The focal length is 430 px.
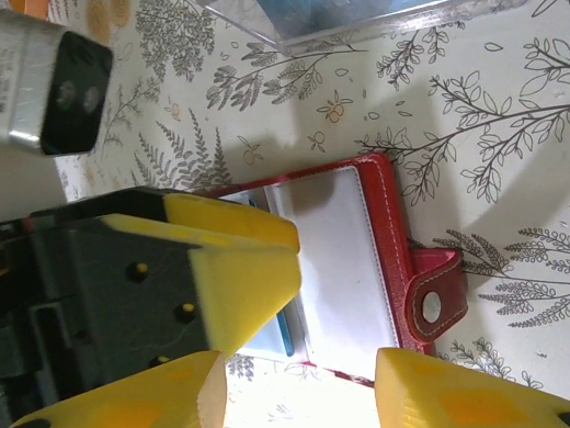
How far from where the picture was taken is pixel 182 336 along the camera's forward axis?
4.85 inches

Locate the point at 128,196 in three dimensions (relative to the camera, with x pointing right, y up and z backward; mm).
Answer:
(-67, 7, -186)

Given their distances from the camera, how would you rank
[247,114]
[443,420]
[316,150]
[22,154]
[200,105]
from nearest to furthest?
[443,420] → [22,154] → [316,150] → [247,114] → [200,105]

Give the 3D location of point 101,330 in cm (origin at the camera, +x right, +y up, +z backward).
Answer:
(-5.3, -3.4, -12.6)

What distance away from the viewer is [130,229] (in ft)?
0.42

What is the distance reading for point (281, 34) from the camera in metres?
0.19

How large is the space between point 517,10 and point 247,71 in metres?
0.13

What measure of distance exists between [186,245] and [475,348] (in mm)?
117

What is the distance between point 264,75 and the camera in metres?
0.21

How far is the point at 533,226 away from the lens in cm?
13.7

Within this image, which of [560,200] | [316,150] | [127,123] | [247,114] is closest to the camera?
[560,200]

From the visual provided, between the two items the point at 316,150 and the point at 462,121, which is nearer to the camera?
the point at 462,121

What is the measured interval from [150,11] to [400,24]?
180 mm

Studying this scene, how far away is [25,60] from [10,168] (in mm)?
38

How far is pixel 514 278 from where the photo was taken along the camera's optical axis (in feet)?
0.48

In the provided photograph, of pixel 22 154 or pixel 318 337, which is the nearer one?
pixel 22 154

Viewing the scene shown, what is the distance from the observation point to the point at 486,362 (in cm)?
16.2

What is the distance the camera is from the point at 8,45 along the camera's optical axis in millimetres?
137

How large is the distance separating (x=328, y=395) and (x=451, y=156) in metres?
0.15

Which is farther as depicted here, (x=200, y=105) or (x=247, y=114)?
(x=200, y=105)

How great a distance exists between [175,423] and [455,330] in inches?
5.28

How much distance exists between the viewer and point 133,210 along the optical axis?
186 mm

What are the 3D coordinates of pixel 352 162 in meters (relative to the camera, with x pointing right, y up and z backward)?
(0.027, 0.021, -0.173)
